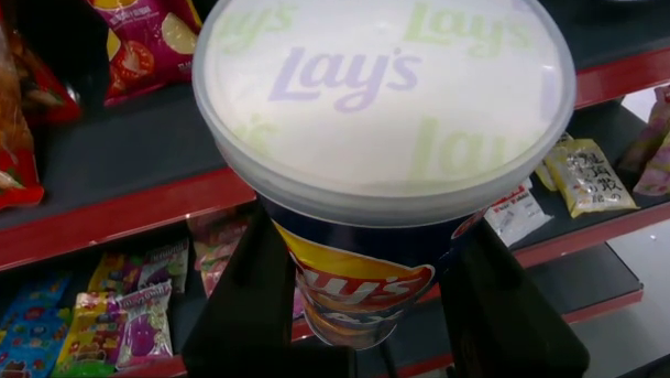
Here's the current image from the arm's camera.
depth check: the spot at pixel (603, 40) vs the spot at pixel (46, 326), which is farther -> the spot at pixel (46, 326)
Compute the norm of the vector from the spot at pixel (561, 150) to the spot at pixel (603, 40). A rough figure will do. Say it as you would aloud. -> forty-eight centimetres
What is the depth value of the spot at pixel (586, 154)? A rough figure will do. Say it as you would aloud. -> eighty centimetres
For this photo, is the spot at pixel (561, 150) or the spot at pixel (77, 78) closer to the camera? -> the spot at pixel (77, 78)
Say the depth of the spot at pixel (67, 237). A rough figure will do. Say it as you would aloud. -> thirty-six centimetres
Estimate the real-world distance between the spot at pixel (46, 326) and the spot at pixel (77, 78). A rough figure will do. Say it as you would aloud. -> fifty-seven centimetres
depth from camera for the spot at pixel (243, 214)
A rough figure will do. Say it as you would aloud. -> eighty-two centimetres
